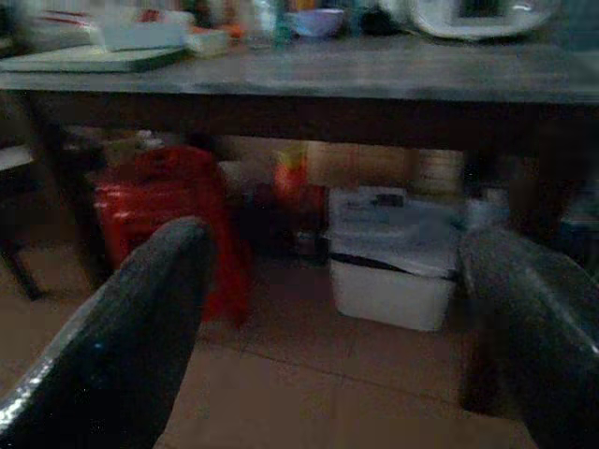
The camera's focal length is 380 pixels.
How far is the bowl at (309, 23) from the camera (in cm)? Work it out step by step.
Physical span ≈ 12.9 cm
Edges: (291, 23), (342, 23)
Span in pixels = 342 − 291 = 51 px
Depth = focal length × physical span ÷ span in pixels = 380 × 12.9 ÷ 51 = 96.1 cm
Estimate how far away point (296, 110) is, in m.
0.59
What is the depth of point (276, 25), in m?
0.89
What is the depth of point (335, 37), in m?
0.94
